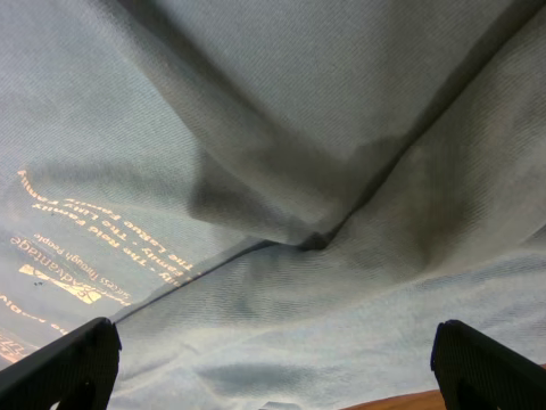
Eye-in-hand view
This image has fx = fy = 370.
Input: Depth of the spot at <394, 207> from the viewer?
(1) 70 mm (2) 107 mm
Output: (2) 107 mm
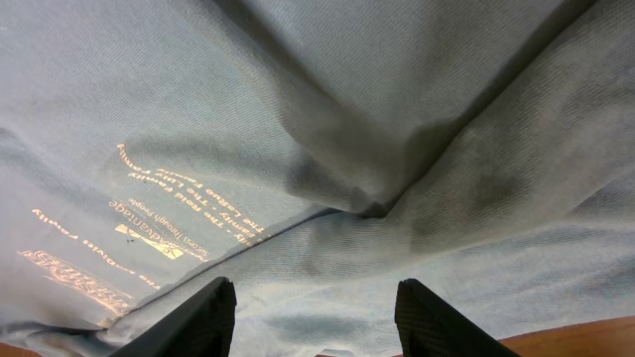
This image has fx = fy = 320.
Input: Depth of the spot at <55, 70> from the viewer?
(1) 135 mm (2) 239 mm
Output: (1) 135 mm
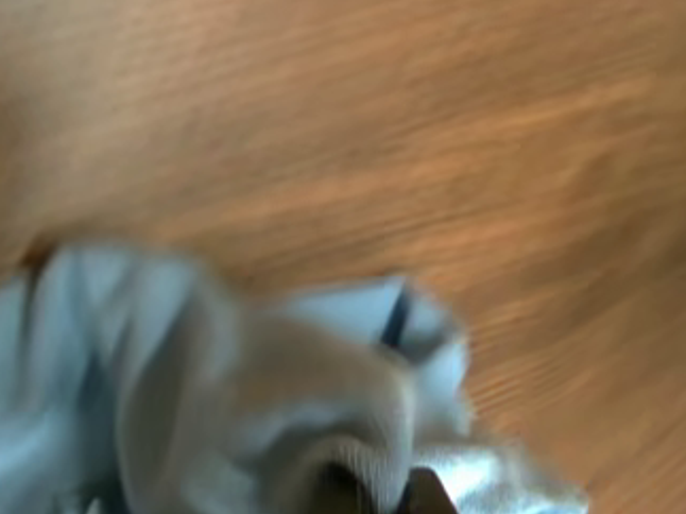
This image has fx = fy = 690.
Input: Depth of the spot at <105, 400> from the viewer?
(1) 154 mm (2) 49 mm (3) 105 mm (4) 72 mm
Output: (1) 154 mm
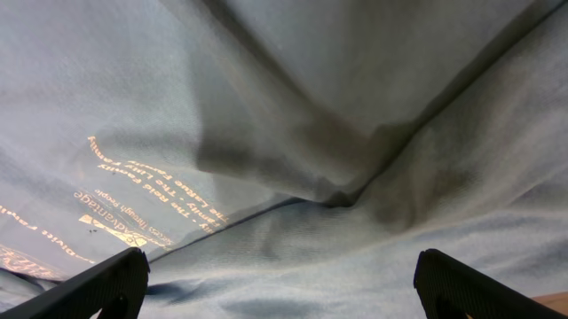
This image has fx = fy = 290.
Input: Depth of the spot at <423, 206> from the viewer?
(1) 105 mm (2) 228 mm
Output: (1) 105 mm
